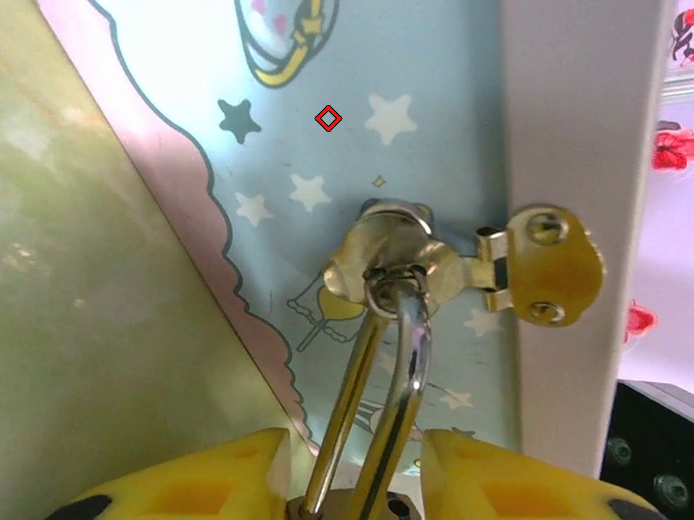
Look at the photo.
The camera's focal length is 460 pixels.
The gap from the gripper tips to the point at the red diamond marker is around 6 cm.
